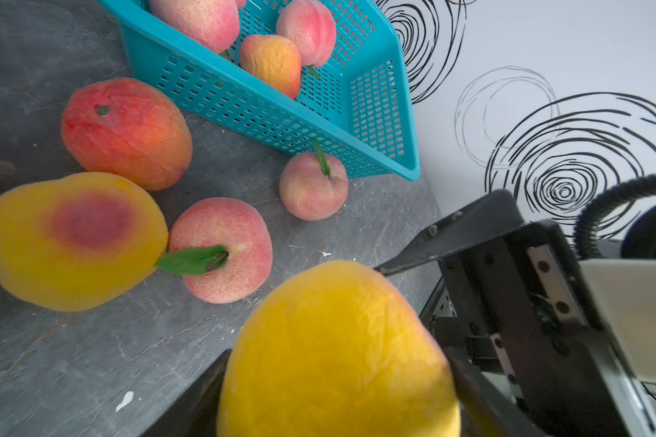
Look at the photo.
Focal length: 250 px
If the lens is focused on the small pink peach at pixel [313, 187], should I tell the photographer to turn the focus nearer or farther to sharpen the blushed yellow peach at pixel [71, 242]?
Answer: nearer
If you number the objects in this photo along a horizontal line so that the blushed yellow peach at pixel [71, 242] gets a larger number than the small pink peach at pixel [313, 187], do you start counting from the left or right?
Answer: right
If this photo were flipped top-to-bottom, on which side would the blushed yellow peach at pixel [71, 242] appear, right or left?
Answer: left
With two side-by-side cameras at this spot, which would have the bigger pixel offset between views: the small pink peach at pixel [313, 187] or the blushed yellow peach at pixel [71, 242]?
Answer: the blushed yellow peach
